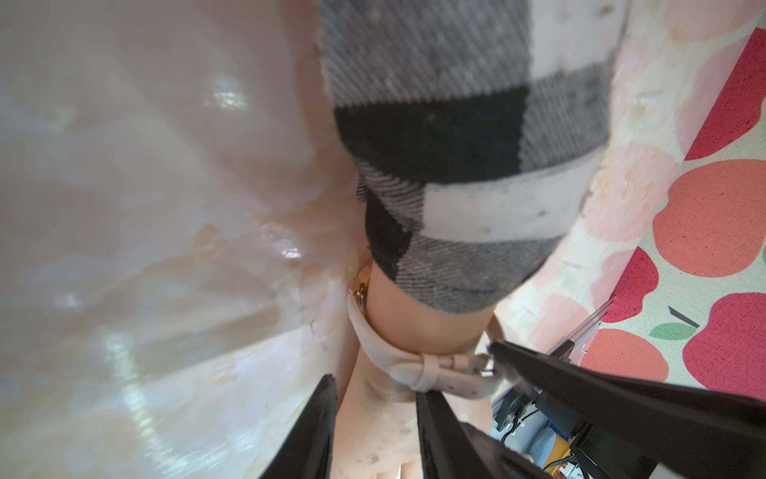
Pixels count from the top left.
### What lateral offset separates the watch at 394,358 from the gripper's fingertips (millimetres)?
4 mm right

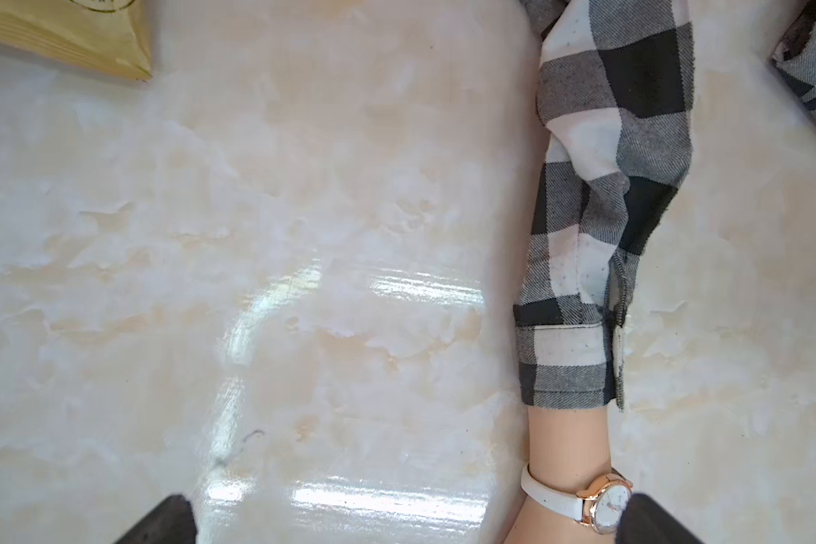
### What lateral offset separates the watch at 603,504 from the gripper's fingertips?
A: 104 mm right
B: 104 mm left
A

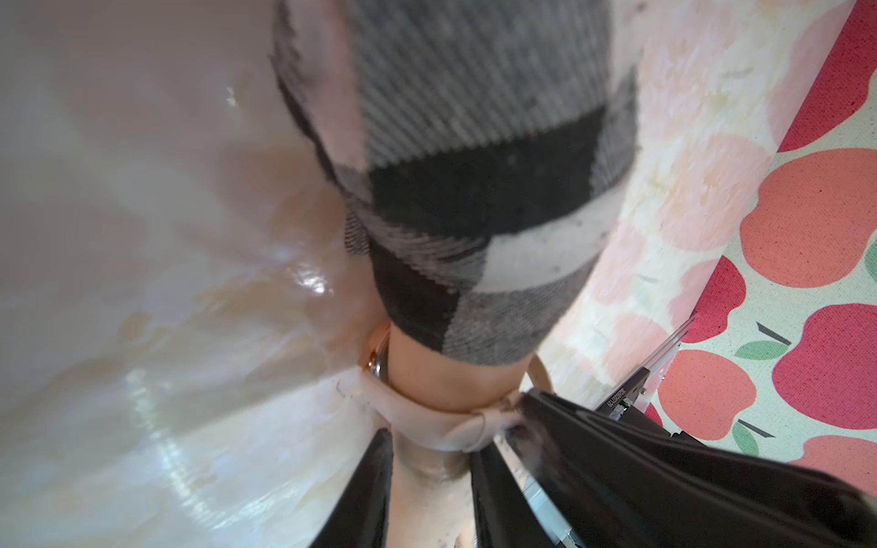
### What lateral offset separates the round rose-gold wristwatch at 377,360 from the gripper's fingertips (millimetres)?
19 mm left

